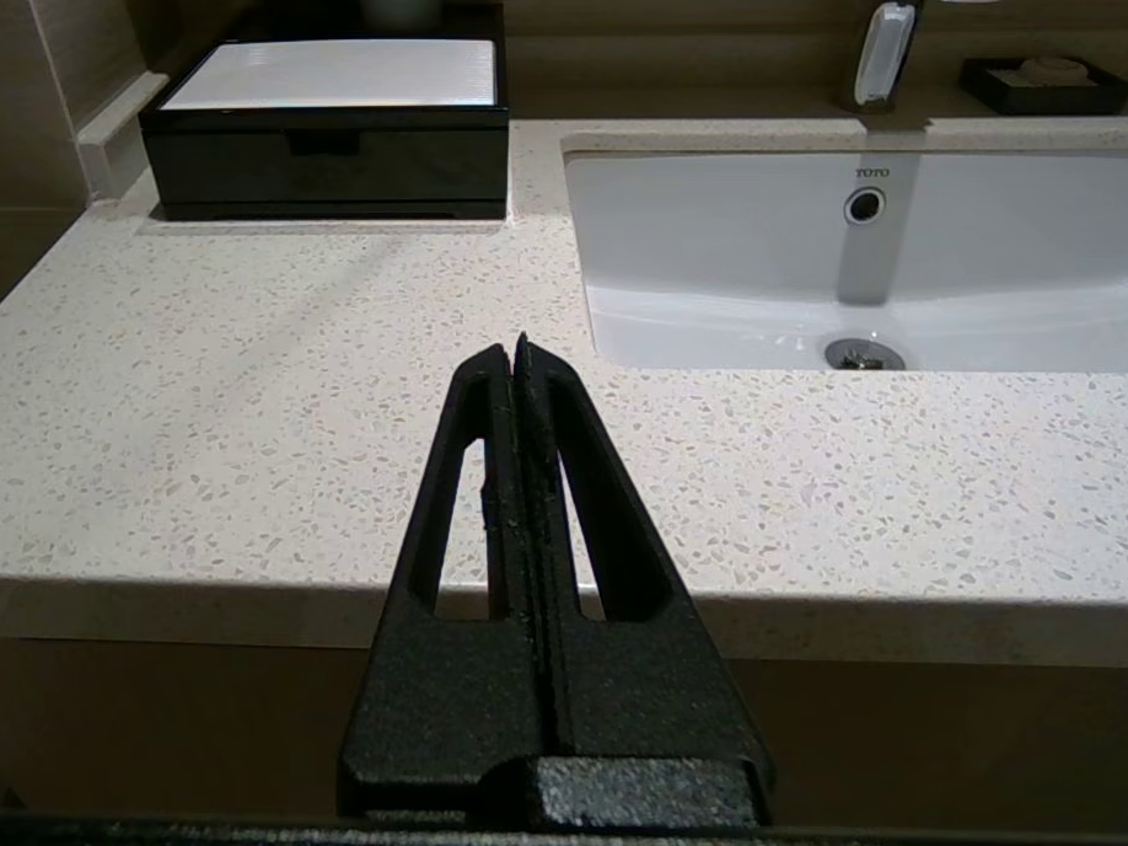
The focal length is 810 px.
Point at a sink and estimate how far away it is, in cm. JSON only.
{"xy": [1110, 244], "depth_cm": 61.0}
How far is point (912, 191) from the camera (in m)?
0.612
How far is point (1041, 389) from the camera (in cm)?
35.5
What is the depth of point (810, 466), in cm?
32.2
